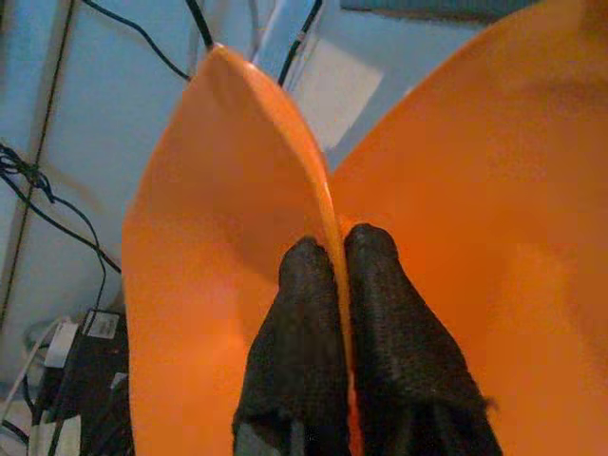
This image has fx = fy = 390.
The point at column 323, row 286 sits 73 millimetres from the camera.
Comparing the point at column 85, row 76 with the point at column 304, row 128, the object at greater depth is the point at column 85, row 76.
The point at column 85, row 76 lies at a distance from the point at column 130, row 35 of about 60 millimetres.
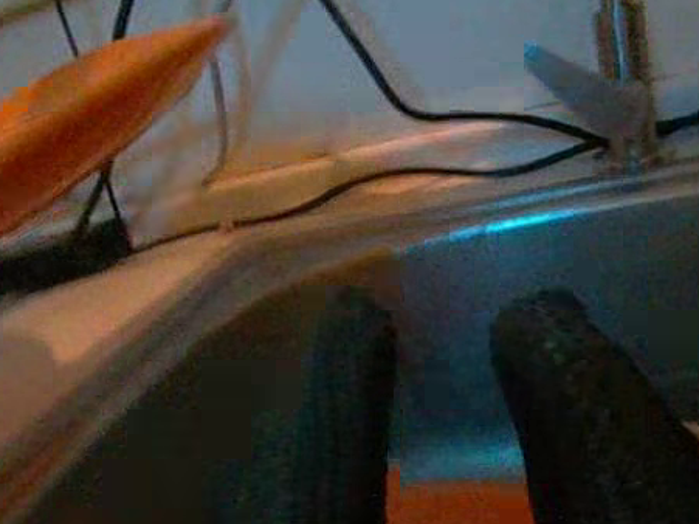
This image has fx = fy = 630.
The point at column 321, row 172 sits 481 millimetres from the camera.
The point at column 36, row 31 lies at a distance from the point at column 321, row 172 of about 241 millimetres.
